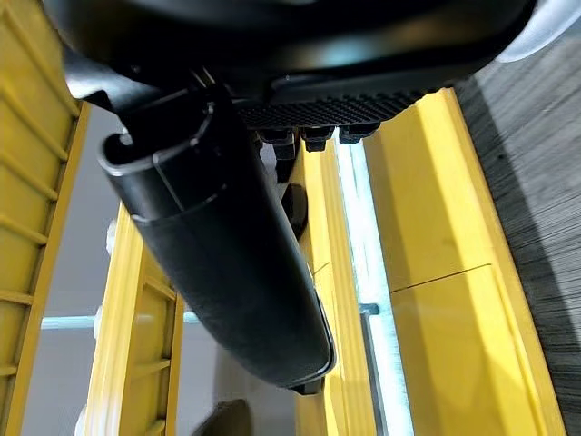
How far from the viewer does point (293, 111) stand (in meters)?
0.07

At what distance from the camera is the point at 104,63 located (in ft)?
0.15

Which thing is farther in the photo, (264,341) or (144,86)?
(264,341)

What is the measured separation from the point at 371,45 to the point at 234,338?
72mm

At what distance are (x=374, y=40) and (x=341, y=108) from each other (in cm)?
2.4

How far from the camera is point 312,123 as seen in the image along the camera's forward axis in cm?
8.3

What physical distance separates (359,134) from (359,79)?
67 millimetres

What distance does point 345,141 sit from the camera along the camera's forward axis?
0.436ft

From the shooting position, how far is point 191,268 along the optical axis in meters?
0.06

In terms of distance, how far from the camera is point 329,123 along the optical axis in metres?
0.08

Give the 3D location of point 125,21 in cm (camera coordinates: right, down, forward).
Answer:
(-2.5, -3.1, 4.1)

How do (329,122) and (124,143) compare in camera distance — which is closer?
(124,143)

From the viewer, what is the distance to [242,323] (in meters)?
0.07

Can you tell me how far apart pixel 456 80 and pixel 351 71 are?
22mm

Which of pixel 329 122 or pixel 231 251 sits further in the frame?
pixel 329 122

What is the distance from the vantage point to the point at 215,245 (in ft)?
0.19

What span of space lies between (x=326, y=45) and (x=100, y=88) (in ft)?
0.13

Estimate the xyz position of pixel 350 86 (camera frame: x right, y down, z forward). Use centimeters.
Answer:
(1.2, -2.7, 5.4)

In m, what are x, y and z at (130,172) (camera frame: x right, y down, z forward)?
(-0.029, -0.010, 0.050)

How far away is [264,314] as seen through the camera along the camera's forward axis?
0.07 m
